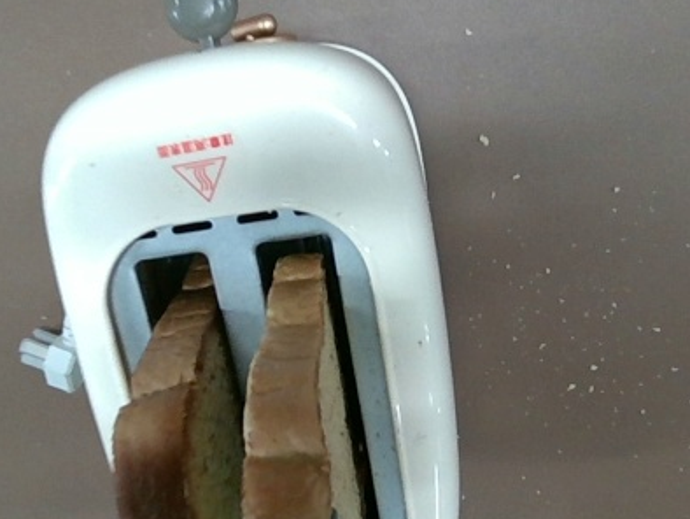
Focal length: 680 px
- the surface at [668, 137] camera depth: 35.9 cm
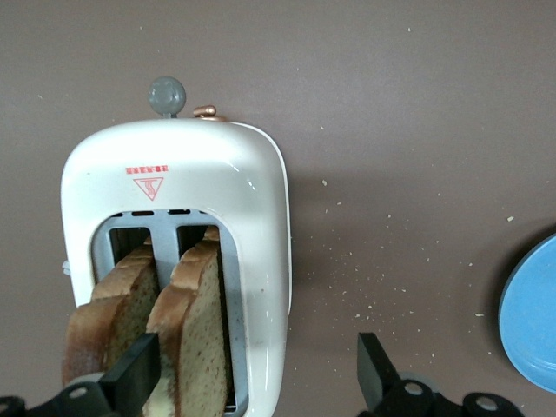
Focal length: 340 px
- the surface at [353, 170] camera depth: 34.2 cm
